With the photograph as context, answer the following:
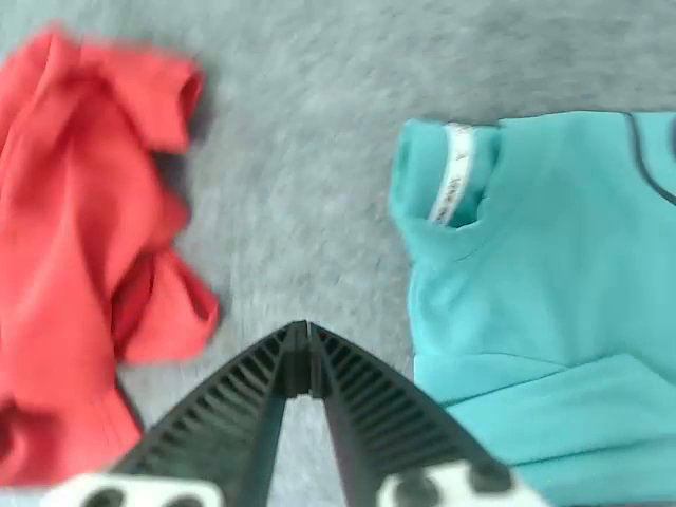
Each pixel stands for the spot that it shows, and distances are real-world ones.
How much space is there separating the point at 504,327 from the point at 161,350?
17.5cm

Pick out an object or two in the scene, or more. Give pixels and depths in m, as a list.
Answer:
- white woven neck label (452, 174): 0.218 m

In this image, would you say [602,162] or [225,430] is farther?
[602,162]

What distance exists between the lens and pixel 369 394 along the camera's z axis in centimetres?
10.1

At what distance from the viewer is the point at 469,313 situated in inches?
9.20

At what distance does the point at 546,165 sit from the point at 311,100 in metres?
0.126

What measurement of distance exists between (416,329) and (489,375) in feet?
0.139

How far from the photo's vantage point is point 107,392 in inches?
9.74

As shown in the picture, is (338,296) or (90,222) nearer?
(90,222)

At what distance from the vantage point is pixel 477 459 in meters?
0.080

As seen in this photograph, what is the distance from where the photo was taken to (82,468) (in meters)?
0.260

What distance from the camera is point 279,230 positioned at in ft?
0.857

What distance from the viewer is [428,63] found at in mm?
255

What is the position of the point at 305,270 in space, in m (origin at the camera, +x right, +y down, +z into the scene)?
(-0.016, 0.009, 0.259)

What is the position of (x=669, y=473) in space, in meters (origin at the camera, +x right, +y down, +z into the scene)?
(0.160, 0.106, 0.228)

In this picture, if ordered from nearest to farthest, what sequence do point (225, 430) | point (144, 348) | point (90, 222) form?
point (225, 430) < point (90, 222) < point (144, 348)

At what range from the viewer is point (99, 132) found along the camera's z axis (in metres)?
0.238

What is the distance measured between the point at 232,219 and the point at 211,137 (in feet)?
0.155
